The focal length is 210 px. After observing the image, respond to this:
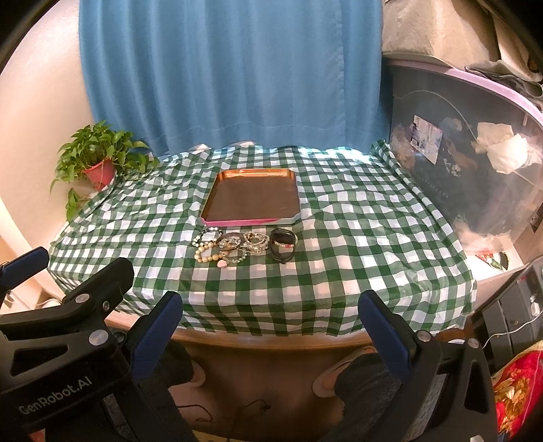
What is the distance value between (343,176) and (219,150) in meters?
0.513

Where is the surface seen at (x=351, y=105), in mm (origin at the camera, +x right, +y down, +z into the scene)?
(297, -461, 629)

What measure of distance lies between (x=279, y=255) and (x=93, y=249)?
549mm

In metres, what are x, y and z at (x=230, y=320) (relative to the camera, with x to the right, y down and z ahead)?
(-0.085, 0.192, 0.414)

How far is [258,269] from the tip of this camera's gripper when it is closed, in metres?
0.283

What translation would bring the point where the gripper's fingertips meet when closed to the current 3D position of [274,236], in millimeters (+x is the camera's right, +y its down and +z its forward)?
(8, -26, 309)

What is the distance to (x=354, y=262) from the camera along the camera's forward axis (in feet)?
1.329

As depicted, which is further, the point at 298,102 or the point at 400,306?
the point at 298,102

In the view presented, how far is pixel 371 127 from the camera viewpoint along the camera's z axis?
64.5 cm

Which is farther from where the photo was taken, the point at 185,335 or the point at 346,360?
the point at 185,335

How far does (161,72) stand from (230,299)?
31.63 inches

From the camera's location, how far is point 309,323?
1.274 feet

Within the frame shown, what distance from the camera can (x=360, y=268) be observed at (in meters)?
0.394

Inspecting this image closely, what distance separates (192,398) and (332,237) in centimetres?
78.1

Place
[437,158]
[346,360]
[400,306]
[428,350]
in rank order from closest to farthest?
[428,350] < [400,306] < [437,158] < [346,360]

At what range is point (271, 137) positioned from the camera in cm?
74.1

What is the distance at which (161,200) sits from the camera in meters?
0.585

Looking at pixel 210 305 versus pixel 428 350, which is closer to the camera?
pixel 428 350

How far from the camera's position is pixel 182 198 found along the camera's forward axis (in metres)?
0.581

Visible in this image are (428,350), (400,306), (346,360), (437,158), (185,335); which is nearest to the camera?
(428,350)

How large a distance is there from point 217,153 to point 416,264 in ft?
2.631

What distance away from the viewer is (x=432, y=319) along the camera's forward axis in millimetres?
335

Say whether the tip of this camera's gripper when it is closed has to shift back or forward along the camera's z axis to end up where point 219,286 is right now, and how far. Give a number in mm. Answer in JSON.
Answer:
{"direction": "forward", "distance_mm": 252}

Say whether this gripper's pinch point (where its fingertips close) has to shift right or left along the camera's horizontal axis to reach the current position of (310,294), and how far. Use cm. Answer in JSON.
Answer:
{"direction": "right", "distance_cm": 7.1}

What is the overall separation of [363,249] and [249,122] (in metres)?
0.651

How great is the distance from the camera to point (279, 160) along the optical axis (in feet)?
2.377

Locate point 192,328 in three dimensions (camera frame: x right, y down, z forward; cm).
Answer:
(-20.4, 25.6, 47.8)
